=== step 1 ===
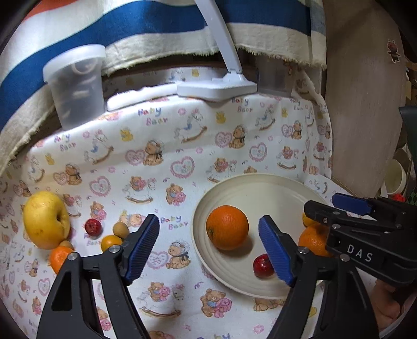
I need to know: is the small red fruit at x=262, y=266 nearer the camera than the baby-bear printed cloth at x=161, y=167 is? yes
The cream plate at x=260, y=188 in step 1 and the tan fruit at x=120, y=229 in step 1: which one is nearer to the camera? the tan fruit
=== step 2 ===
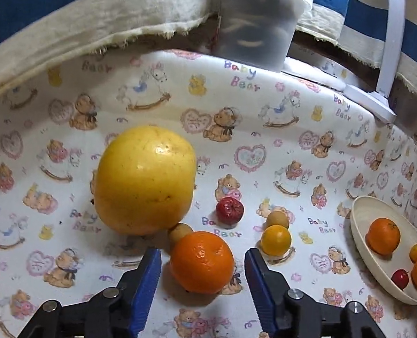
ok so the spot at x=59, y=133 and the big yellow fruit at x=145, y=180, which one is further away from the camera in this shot the spot at x=59, y=133
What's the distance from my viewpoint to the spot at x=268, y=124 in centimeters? 21.0 centimeters
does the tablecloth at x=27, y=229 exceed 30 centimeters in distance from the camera no
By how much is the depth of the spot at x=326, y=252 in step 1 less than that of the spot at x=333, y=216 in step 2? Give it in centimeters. 13.7 centimeters
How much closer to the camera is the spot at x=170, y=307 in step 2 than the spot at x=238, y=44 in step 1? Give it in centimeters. 6.6 centimeters
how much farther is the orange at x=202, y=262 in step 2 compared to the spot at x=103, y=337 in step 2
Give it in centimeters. 8.1 centimeters
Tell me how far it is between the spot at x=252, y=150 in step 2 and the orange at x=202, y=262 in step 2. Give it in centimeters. 13.7 centimeters
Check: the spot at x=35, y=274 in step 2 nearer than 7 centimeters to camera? no
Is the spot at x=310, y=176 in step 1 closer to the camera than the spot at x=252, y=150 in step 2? no
